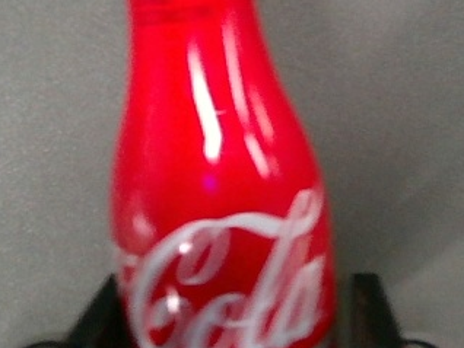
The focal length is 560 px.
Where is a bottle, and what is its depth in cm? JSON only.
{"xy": [219, 213], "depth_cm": 11.1}
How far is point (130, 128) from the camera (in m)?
0.119
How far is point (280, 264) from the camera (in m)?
0.115
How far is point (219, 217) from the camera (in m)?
0.111
